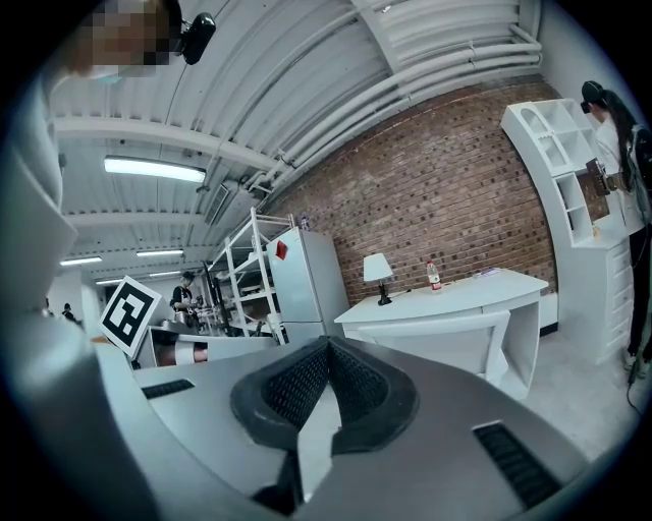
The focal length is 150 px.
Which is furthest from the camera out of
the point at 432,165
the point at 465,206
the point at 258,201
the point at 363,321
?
the point at 258,201

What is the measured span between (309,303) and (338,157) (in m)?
1.739

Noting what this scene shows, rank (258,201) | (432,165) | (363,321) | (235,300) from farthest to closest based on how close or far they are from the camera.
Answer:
1. (258,201)
2. (235,300)
3. (432,165)
4. (363,321)

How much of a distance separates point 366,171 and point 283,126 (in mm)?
1196

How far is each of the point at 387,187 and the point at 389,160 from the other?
308 mm

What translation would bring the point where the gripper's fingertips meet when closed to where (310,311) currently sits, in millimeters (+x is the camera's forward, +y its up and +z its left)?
(1189, -381, 153)

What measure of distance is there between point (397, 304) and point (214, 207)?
3026 mm

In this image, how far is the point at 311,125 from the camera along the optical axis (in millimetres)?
1584

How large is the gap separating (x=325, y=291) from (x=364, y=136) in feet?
5.893

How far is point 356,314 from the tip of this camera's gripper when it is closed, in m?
0.975

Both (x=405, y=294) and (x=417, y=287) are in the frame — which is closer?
(x=405, y=294)

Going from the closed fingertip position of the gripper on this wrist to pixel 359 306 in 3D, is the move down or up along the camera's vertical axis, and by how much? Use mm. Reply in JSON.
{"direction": "down", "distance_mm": 309}

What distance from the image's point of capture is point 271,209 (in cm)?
248.9

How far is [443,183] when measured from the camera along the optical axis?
1.093 meters

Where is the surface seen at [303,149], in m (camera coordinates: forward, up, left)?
(1.612, 1.382, 0.311)

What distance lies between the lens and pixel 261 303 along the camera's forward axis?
255.3 centimetres

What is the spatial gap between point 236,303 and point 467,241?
113.51 inches

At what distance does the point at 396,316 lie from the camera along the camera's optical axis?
0.768 meters

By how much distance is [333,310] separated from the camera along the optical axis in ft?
4.666

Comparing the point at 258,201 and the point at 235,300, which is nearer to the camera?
the point at 235,300

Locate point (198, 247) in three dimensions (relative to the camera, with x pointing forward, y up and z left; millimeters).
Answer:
(3849, 440, 3976)

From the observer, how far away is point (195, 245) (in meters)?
3.732

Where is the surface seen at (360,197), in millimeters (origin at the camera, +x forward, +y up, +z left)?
(1581, 701, -343)

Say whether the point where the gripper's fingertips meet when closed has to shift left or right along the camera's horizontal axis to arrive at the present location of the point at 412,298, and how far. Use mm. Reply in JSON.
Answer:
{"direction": "right", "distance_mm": 588}

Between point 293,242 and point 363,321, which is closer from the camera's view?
point 363,321

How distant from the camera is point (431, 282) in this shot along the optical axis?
0.877m

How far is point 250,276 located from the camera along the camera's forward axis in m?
2.747
